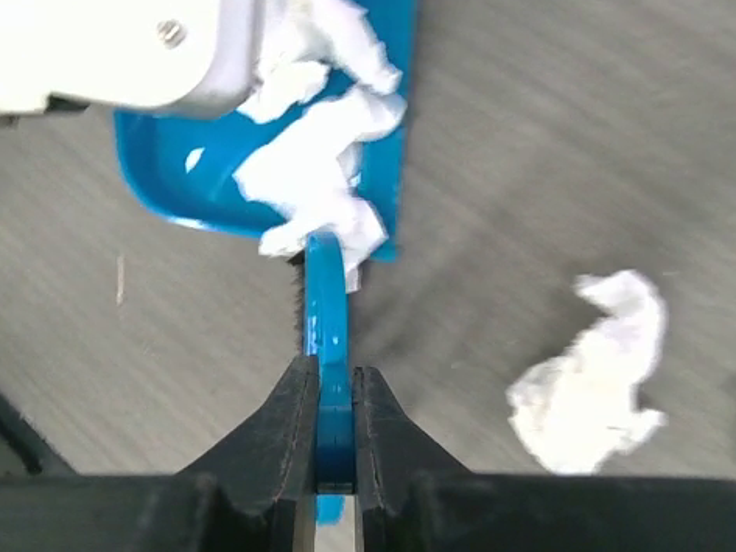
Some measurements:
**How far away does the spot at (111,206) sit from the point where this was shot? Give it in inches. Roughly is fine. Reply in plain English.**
Maybe 12 in.

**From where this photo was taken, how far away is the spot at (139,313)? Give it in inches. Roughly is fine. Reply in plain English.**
Depth: 12 in.

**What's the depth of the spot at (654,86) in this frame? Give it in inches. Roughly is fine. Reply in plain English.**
Close to 9 in.

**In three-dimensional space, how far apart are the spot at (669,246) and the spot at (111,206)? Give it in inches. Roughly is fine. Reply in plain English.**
Close to 10 in.

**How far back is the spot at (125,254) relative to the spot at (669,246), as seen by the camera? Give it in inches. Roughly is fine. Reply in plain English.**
Close to 3 in.

